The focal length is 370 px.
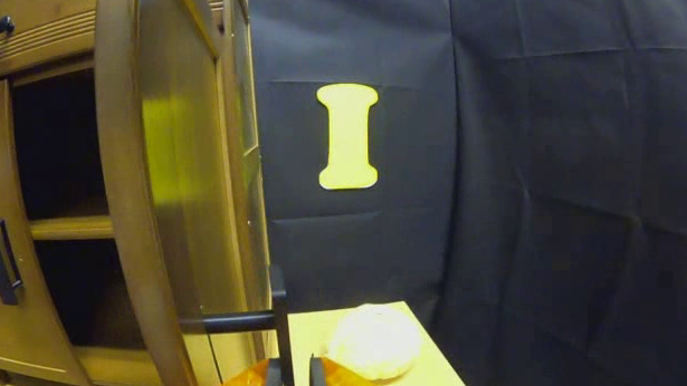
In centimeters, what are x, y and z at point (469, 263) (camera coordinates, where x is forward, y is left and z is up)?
(109.6, -41.6, -25.5)

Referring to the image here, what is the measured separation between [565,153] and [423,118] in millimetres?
465

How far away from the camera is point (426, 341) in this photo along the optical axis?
0.672 metres

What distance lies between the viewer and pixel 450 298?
3.872ft

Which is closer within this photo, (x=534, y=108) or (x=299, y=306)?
(x=534, y=108)

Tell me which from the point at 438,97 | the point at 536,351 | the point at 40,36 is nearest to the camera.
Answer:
the point at 40,36

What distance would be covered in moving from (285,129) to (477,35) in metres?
0.679

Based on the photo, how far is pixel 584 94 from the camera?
654 mm

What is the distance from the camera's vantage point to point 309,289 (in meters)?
1.087

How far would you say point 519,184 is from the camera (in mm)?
896

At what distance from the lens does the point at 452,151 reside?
1.127 m

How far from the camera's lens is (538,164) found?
82.6 cm

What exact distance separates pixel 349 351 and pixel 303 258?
0.518 meters

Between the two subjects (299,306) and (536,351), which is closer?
(536,351)

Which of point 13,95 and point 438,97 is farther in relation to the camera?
point 438,97

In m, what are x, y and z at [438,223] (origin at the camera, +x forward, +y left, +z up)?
(1.164, -0.319, -0.114)

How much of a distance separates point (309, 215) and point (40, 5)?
0.885m

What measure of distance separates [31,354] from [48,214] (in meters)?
0.264

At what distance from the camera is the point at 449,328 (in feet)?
3.886

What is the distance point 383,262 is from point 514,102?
0.683 meters

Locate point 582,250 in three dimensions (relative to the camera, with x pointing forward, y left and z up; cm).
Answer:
(69.8, -56.9, -14.5)

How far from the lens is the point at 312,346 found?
704 millimetres

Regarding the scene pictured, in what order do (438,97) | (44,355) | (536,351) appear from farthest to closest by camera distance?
(438,97), (536,351), (44,355)
